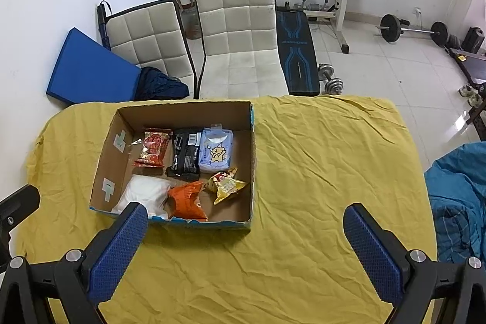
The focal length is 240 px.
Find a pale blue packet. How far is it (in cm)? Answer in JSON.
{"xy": [216, 153], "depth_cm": 49.0}
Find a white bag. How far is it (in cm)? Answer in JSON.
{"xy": [143, 193], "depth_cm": 42.7}
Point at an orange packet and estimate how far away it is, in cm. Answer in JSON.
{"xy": [187, 200], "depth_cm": 43.3}
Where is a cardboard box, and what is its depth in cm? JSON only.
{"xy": [108, 160], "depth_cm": 46.1}
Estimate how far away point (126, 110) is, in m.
0.50
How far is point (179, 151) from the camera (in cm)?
51.8
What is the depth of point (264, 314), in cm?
34.8
